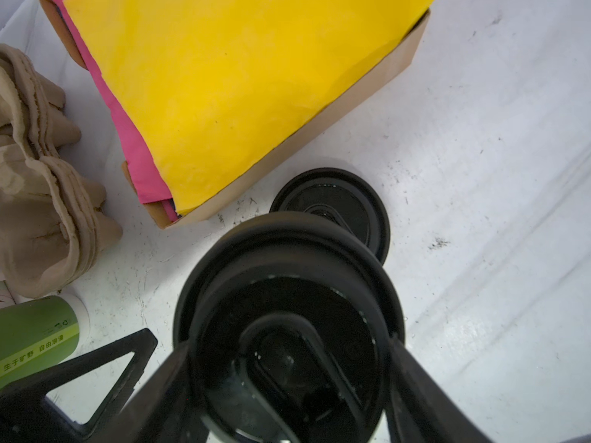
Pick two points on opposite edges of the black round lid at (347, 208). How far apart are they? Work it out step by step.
Actual size ≈ 7.7 cm
Opposite edges: (289, 182), (389, 228)
Size in pixels = sqrt((389 - 289)^2 + (228 - 182)^2) = 110 px
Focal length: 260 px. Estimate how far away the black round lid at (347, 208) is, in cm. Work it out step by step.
Depth = focal length * actual size / size in pixels = 260 * 7.7 / 110 = 18.2 cm
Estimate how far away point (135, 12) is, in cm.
19.2
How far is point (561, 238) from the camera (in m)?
0.166
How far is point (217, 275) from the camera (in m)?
0.089
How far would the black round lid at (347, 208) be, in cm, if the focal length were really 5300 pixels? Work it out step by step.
Depth = focal length * actual size / size in pixels = 5300 * 7.7 / 110 = 371.0 cm
